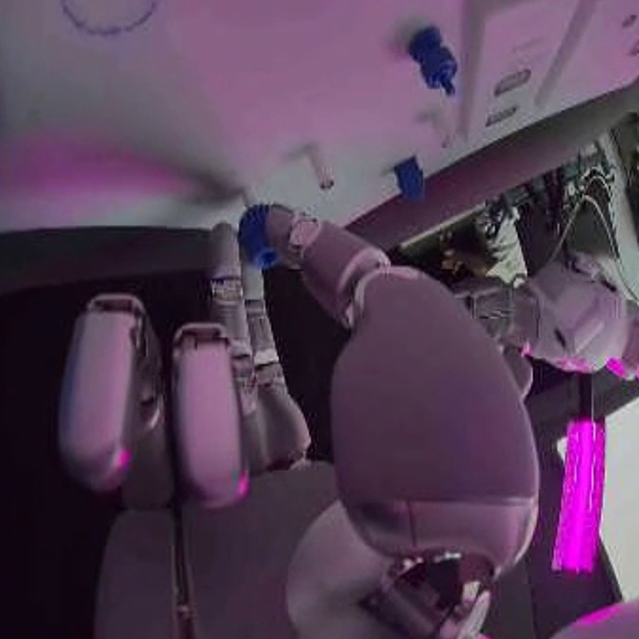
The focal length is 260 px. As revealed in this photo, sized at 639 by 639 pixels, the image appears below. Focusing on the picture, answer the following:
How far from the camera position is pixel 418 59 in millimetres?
79

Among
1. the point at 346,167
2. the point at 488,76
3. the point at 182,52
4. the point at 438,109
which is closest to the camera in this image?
the point at 182,52

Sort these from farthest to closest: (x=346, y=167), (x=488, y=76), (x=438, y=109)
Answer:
(x=346, y=167), (x=438, y=109), (x=488, y=76)

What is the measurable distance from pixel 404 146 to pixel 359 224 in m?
0.163

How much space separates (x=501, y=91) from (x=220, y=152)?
0.521ft

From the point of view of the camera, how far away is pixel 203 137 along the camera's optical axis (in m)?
0.086

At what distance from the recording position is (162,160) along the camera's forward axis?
0.084 metres

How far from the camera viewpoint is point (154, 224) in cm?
12.0

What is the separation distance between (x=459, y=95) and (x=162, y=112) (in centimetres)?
15.0

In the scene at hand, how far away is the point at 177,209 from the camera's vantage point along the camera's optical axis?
0.120 metres

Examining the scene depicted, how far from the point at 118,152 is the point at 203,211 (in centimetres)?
6.7

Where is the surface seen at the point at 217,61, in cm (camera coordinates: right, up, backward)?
(-3.1, 6.3, -5.9)

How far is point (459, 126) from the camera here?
14.9cm

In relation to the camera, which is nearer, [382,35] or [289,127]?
[382,35]

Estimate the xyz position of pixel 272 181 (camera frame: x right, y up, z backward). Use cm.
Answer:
(-2.7, 6.5, -14.0)

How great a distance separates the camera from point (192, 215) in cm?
13.2

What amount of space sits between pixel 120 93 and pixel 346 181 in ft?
0.503

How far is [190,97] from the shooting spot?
66mm

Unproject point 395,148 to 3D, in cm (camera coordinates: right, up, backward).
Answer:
(5.3, 9.4, -15.8)

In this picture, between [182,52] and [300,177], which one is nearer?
[182,52]

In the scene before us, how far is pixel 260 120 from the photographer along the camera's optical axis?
9.2 centimetres

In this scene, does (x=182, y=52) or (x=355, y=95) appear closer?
(x=182, y=52)
